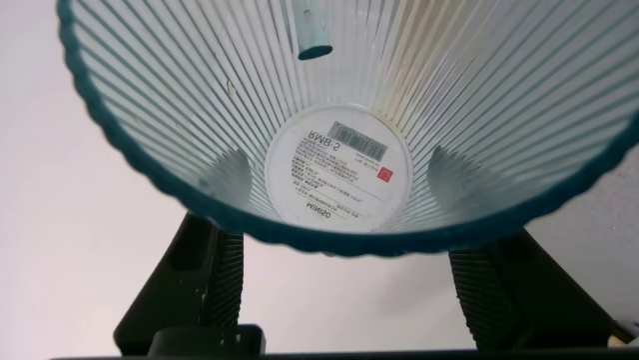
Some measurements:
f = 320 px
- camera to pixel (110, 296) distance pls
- around 15.3 in
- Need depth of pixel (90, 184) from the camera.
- around 14.6 in
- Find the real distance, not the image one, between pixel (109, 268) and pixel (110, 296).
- around 1.4 in
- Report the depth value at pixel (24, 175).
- around 14.5 in
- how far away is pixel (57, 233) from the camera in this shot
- around 14.8 in
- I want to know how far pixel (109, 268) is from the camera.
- around 15.1 in
